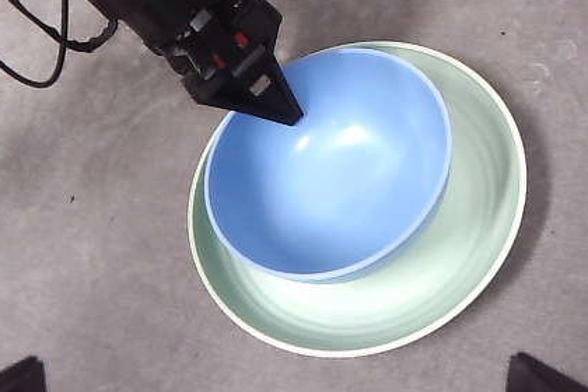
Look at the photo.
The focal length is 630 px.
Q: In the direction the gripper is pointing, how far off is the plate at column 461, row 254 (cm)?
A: About 21.3 cm.
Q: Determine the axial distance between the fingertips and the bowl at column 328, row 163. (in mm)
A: About 275 mm.
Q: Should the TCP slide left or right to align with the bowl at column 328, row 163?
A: Right.
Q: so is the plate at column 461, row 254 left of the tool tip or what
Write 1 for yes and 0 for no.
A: 0
